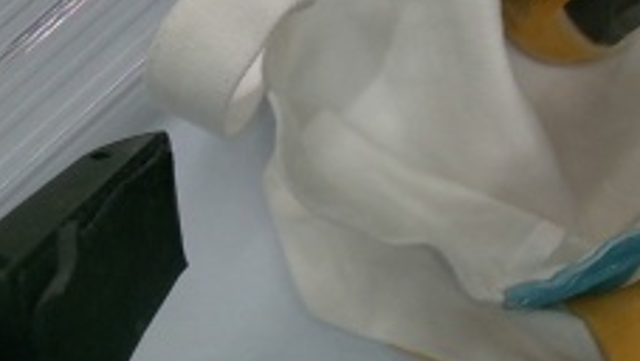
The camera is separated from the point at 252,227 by 233 millimetres.
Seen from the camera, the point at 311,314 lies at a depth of 233 millimetres.
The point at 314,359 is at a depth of 233 millimetres.
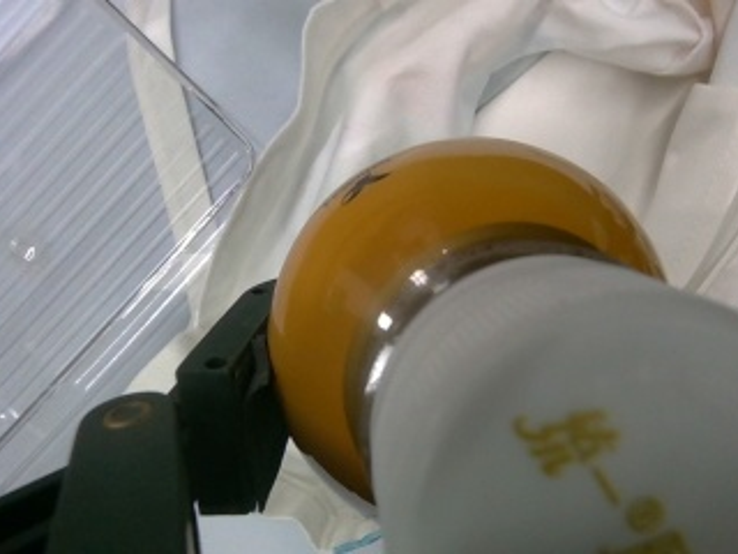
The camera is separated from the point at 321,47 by 202 millimetres.
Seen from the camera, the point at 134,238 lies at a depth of 276 millimetres.
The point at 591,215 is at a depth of 92 millimetres.
